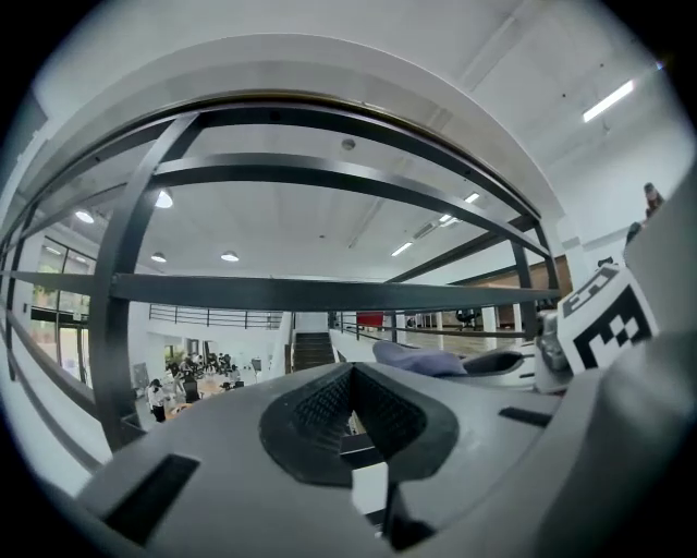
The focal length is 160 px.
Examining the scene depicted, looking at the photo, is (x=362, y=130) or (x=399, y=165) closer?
(x=362, y=130)

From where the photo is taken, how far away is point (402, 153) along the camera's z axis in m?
2.749

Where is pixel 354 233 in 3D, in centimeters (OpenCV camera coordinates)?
(7.1, -186.7, 618.0)

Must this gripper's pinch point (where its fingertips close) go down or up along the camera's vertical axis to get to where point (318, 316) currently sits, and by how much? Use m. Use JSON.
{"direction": "down", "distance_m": 1.599}

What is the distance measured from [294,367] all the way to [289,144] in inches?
217.19

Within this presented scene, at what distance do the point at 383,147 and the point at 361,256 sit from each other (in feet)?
15.571

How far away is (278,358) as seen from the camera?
2.769 m

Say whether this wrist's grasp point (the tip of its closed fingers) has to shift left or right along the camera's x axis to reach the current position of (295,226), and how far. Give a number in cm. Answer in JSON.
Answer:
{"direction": "left", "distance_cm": 201.4}

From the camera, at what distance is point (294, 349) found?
5.049 metres

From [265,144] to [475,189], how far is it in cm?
482.4

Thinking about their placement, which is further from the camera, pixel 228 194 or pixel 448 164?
pixel 228 194

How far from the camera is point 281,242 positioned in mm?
6273

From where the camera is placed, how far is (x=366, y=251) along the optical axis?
725.0 centimetres

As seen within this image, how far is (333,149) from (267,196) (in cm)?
228.2

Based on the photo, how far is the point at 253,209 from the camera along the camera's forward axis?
4364mm

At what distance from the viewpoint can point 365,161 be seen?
305.7cm

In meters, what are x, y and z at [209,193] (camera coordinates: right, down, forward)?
(-3.843, -2.397, 3.295)

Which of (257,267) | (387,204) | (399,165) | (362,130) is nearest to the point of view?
(362,130)

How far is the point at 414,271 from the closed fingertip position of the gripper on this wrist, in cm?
157.8

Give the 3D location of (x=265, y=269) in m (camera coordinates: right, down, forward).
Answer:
(-3.486, -0.507, 6.131)

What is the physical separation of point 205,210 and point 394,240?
672.3 cm

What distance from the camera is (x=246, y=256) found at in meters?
5.888

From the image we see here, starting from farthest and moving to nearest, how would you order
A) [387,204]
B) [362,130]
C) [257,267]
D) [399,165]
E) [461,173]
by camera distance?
1. [257,267]
2. [387,204]
3. [399,165]
4. [461,173]
5. [362,130]

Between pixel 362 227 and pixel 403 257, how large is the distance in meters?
3.220

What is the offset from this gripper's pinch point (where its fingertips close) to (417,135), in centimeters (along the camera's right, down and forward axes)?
(14.6, -40.2, 19.0)

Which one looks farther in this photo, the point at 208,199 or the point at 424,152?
the point at 208,199

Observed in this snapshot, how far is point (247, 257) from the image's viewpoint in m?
5.903
